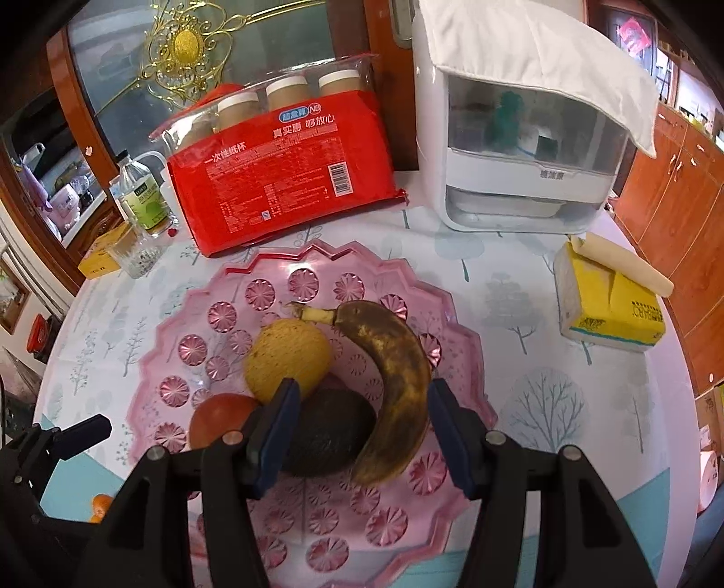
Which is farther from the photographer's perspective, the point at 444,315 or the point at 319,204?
the point at 319,204

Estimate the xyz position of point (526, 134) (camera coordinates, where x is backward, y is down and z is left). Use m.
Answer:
(-0.204, -0.182, -0.169)

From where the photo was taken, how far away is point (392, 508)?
5.57 inches

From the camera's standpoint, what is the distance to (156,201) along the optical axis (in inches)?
15.57

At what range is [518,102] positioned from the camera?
177 mm

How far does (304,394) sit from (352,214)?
0.868 ft

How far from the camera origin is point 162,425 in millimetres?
174

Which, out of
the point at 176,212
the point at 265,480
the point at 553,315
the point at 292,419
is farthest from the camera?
the point at 176,212

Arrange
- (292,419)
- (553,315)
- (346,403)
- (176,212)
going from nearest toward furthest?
(292,419)
(346,403)
(553,315)
(176,212)

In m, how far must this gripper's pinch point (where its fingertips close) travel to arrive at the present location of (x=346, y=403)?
0.046

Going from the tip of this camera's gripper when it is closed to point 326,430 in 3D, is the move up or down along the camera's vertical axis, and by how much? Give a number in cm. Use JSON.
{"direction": "down", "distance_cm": 3.8}

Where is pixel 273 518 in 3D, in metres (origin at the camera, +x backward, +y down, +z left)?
(-0.153, 0.152, 0.066)

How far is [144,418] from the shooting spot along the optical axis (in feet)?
0.539

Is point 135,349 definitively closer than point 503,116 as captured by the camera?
No

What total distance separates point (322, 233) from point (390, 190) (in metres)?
0.108

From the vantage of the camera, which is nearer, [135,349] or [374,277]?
[374,277]

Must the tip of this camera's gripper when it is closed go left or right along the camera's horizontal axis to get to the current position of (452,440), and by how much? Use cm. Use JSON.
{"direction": "right", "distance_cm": 2.8}

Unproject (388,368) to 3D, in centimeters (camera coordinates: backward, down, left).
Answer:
(-17.3, 3.6, -1.7)

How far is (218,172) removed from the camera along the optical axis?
0.886 feet

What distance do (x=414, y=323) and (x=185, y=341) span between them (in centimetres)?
20.4

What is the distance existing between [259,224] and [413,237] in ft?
0.637

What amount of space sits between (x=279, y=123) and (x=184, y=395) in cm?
30.6

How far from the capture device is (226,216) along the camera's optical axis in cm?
30.4

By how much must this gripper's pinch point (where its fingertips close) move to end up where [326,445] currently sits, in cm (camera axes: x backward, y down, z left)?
(-2.8, 4.7, 2.4)

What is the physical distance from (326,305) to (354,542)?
191 mm

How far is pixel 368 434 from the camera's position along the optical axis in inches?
6.33

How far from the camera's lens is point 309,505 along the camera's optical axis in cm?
16.7
